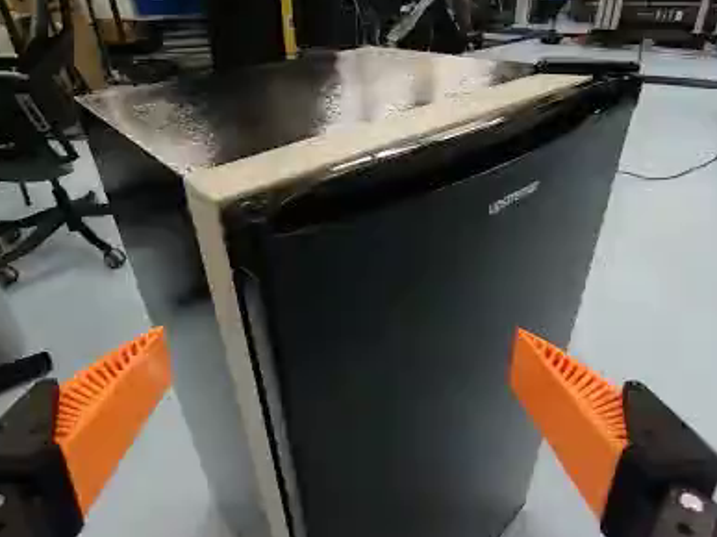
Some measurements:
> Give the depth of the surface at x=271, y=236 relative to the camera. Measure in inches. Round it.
The depth is 9in.
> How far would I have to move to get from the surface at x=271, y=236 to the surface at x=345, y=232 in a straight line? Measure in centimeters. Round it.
That's roughly 5cm.
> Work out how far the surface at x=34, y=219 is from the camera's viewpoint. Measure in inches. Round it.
Looks like 70in.
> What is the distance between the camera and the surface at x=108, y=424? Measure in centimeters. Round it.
14cm, roughly.
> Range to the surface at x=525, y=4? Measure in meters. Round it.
Approximately 6.92m.
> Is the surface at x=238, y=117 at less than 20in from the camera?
yes
